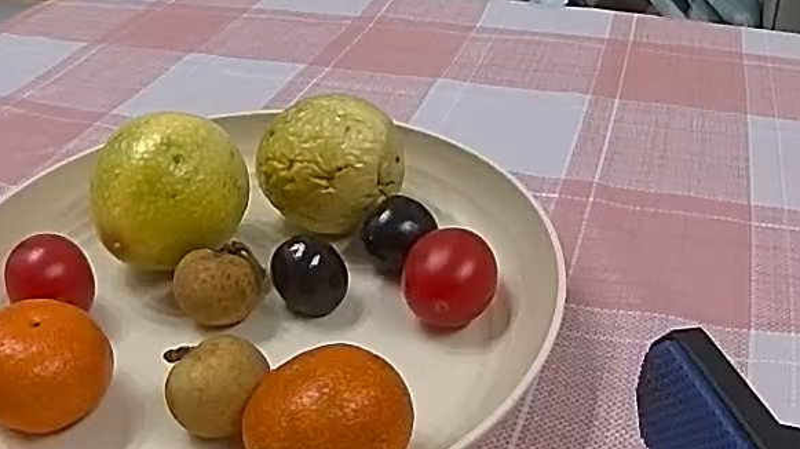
Prompt: Moving the small red tomato seen at (455, 267) only sideways to close the gap with the small brownish-green fruit seen at (218, 372), does it go right or left?
Response: Left

Prompt: Is it false or true that the small red tomato seen at (455, 267) lies on the side of the small brownish-green fruit seen at (218, 372) opposite the left?
Response: True

